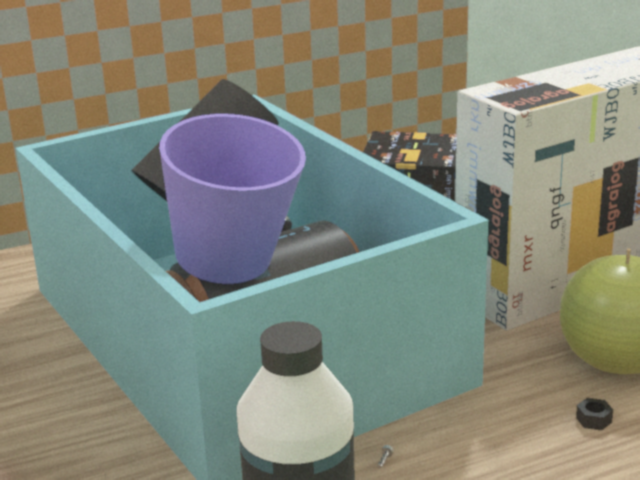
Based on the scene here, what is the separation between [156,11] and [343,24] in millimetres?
217

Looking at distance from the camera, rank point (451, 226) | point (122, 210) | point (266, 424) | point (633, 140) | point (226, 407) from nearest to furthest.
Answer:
1. point (266, 424)
2. point (226, 407)
3. point (451, 226)
4. point (633, 140)
5. point (122, 210)

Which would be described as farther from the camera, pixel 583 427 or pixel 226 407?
pixel 583 427

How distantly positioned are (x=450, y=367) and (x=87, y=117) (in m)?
0.597

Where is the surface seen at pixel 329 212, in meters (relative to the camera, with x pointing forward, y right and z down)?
(0.827, 0.007, -0.021)

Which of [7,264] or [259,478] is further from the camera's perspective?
[7,264]

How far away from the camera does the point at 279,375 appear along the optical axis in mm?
527

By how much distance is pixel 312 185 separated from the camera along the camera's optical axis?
2.755 ft

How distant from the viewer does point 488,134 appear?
2.444 feet

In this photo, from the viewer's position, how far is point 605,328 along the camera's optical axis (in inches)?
27.36

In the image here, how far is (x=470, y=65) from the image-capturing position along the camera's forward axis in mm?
3588

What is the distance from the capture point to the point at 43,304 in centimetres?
84.7

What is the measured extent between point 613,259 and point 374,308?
0.580ft

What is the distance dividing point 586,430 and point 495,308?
0.448 ft

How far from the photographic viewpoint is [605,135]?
30.19 inches

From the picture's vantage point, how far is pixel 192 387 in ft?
2.007

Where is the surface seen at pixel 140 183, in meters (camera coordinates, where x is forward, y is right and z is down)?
(0.870, -0.141, -0.045)
